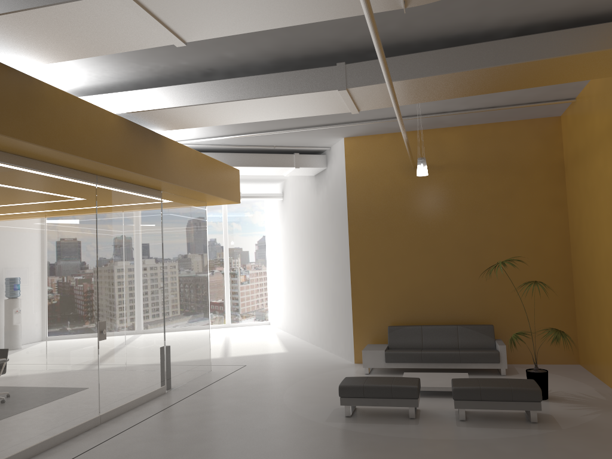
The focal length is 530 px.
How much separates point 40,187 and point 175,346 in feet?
12.6

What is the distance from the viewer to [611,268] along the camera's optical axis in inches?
290

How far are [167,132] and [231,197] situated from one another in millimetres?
1716

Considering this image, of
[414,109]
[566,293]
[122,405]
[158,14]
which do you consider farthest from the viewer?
[566,293]

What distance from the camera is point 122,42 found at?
4978 millimetres

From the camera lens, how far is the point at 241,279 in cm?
1801

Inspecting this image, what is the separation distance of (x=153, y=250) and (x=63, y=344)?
7.92 feet

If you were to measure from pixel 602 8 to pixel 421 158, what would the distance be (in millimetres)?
3210

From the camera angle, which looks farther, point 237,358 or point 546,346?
point 237,358

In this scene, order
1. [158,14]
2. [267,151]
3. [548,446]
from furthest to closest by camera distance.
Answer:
[267,151] → [548,446] → [158,14]

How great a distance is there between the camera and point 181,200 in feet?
31.0

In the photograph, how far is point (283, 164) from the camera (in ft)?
37.8

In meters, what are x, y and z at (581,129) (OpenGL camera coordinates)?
(4.37, 1.59, -8.41)

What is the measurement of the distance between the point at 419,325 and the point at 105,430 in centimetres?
569

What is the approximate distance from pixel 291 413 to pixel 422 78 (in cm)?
455

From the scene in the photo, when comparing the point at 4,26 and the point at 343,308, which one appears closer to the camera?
the point at 4,26

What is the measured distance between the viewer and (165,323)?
8674 mm

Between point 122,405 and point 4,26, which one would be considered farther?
point 122,405

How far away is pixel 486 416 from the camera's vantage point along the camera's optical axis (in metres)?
6.56

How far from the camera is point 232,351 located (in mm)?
12625

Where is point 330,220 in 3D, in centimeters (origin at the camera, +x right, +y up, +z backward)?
(54, 19, -1163)

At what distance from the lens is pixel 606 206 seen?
7.41 meters

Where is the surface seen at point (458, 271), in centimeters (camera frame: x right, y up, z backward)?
(289, -78, -1002)
